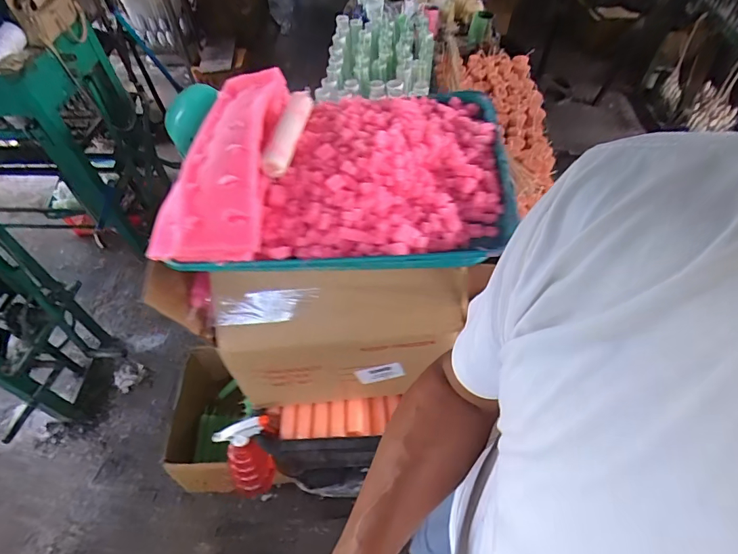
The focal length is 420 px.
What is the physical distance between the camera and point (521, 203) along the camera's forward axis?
1.011 metres

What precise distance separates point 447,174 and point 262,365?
39.1 cm

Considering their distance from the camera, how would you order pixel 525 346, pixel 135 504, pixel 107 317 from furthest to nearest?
1. pixel 107 317
2. pixel 135 504
3. pixel 525 346

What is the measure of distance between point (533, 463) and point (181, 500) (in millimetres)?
1512

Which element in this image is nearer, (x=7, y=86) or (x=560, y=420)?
(x=560, y=420)

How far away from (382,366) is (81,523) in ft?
4.475

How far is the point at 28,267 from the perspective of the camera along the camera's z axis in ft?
4.785

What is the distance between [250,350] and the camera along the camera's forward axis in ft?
2.013

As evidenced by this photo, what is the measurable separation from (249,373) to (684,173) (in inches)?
24.08

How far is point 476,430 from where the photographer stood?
40.6 cm

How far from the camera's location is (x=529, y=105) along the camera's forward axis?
131.3 cm

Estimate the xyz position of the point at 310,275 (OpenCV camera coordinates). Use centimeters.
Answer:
(-7.8, -0.1, 56.4)

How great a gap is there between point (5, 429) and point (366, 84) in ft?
6.123

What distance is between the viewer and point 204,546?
4.348 feet

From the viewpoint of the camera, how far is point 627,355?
19.7 centimetres

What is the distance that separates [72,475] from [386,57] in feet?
5.815

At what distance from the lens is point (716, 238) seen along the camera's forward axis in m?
0.181

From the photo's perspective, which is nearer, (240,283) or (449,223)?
(449,223)

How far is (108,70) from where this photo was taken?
6.783 feet

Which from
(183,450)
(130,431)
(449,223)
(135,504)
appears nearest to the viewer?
(449,223)

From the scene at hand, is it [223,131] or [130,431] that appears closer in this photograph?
[223,131]

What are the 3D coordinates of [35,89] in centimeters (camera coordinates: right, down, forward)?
(-124.8, -70.0, 158.8)

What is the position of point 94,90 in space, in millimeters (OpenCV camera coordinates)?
(-1235, -839, 1909)
